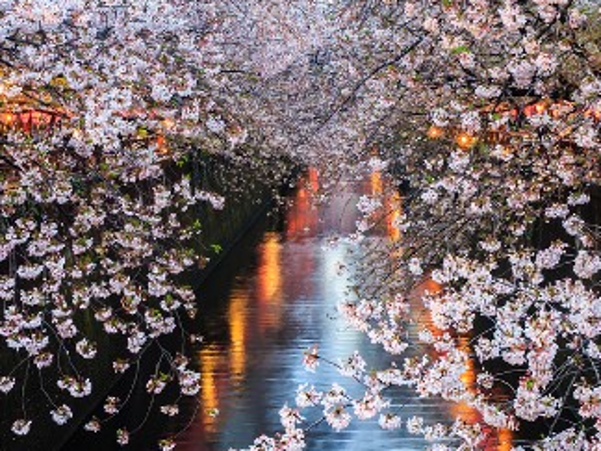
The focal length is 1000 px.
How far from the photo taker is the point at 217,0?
14.9 metres

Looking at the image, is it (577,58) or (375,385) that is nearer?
(375,385)

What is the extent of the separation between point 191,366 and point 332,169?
5.36 meters

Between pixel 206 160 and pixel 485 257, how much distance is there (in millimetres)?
14649

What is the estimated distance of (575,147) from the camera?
33.7ft

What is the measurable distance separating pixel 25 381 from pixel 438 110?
21.0ft

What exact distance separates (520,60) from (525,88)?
1360 millimetres

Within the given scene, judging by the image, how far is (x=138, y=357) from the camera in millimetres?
16503

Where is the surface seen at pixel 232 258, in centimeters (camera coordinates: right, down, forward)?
(-217, 107, 3245)

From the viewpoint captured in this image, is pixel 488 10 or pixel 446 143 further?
pixel 446 143

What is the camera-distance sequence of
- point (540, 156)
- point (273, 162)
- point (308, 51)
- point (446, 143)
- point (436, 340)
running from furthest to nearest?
1. point (273, 162)
2. point (308, 51)
3. point (446, 143)
4. point (540, 156)
5. point (436, 340)

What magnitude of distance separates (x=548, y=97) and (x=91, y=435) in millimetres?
9185

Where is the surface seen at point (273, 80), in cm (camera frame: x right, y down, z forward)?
(-64, -352, 2436)

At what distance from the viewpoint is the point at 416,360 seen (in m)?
6.26

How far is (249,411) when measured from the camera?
1614 cm

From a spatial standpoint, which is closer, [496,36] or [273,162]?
[496,36]

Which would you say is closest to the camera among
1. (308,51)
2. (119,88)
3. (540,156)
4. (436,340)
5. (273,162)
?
(436,340)

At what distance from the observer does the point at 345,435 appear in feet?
48.7

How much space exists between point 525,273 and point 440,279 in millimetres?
638

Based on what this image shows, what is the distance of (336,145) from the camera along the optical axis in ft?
82.9

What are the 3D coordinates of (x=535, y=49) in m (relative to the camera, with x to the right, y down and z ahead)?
(1.89, -1.42, 8.00)

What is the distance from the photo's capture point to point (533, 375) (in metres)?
5.91

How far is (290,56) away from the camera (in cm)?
2281
